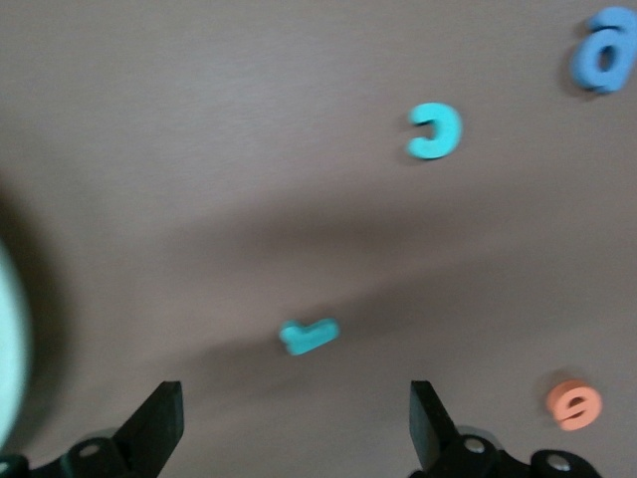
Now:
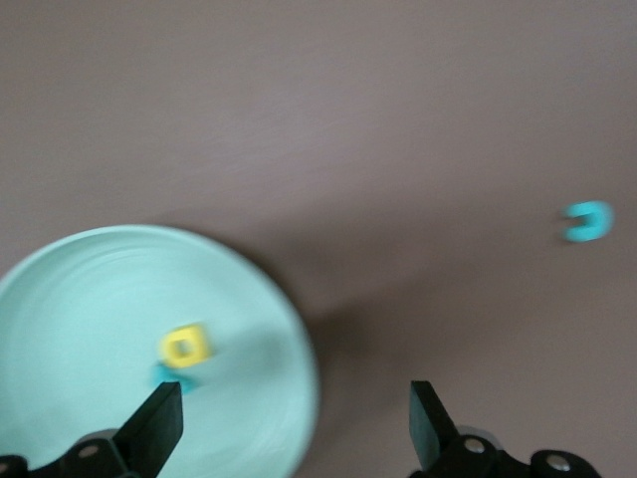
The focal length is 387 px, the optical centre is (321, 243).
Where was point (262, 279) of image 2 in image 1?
out of view
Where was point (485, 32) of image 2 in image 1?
out of view
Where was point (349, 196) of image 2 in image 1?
[94, 76]
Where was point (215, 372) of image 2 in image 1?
out of view
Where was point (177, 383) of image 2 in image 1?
on the gripper
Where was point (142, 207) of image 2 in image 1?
out of view
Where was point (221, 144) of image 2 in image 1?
out of view
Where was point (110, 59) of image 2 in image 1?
out of view
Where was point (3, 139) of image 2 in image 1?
out of view
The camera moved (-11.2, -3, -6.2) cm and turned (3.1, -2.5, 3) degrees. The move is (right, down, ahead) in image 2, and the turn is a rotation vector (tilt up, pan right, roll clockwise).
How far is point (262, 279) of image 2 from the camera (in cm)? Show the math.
In image 1: out of view, so can't triangulate
Depth by eye ≈ 21.4 cm
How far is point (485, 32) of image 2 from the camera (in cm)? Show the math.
In image 1: out of view, so can't triangulate
Depth by eye ≈ 22.5 cm
